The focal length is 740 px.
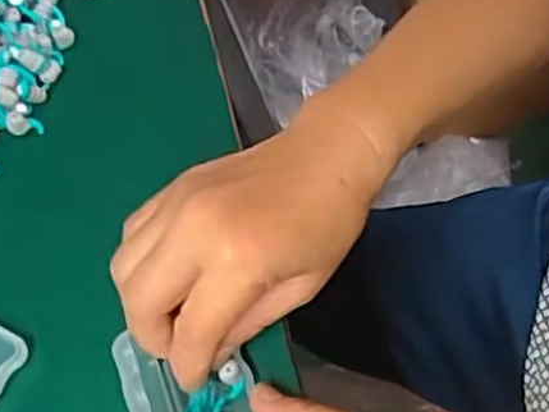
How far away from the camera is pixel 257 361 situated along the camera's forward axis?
1.112 feet

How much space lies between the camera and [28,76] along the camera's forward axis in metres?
0.46

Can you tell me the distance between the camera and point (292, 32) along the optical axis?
0.95 m

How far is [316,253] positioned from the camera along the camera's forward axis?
1.011 feet

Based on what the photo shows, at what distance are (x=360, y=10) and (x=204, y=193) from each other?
0.66 meters

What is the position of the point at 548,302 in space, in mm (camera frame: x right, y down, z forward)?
(167, 58, 423)

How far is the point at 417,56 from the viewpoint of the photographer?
1.117 feet

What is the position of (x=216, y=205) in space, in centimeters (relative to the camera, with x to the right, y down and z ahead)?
(-2.1, 0.0, 30.3)

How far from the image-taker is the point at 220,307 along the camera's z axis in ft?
0.98

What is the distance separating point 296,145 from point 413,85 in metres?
0.06

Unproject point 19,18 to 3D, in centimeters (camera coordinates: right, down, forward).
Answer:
(-14.7, -11.1, 48.2)

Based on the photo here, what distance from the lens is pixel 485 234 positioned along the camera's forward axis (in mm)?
535

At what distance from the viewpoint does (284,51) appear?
3.126 ft

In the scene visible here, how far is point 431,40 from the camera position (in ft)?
1.14
